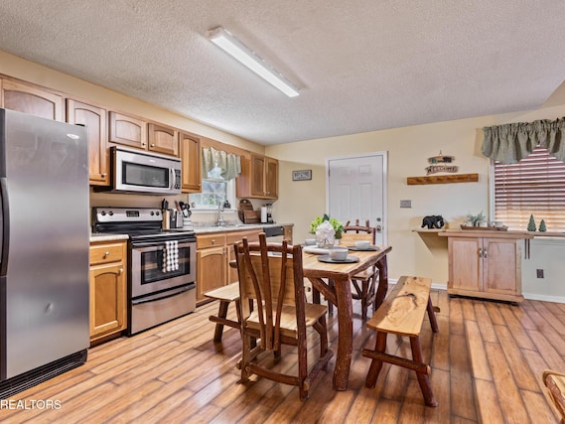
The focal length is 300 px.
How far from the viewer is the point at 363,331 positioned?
9.14 feet

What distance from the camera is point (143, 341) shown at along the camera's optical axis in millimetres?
2640

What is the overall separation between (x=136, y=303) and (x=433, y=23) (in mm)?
3282

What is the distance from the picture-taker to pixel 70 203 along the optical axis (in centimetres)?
215

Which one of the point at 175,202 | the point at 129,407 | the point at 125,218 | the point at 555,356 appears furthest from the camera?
the point at 175,202

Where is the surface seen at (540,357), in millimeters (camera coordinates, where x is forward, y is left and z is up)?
(2206, -1960, -1107)

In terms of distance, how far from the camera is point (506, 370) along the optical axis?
6.69 ft

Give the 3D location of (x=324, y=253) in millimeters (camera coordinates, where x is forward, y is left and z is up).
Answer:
(2463, -350, -348)

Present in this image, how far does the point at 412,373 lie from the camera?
6.71ft

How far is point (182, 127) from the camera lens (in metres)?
4.05

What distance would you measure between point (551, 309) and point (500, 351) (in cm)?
164

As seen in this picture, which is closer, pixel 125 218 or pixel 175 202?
pixel 125 218

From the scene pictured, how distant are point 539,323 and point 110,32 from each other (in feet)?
15.0

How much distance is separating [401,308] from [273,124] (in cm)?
318

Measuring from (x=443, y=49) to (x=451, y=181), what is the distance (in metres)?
2.29

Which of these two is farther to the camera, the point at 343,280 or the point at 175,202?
the point at 175,202

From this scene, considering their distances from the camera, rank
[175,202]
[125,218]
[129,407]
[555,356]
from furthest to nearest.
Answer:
[175,202] > [125,218] > [555,356] > [129,407]

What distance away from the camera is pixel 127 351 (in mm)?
2449

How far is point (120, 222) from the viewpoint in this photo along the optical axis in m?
3.16

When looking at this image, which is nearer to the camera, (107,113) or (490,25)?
(490,25)

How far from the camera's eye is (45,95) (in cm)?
241

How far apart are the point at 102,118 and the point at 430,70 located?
307 centimetres

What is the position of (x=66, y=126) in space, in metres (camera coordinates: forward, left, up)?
(2.14, 1.53, 0.61)
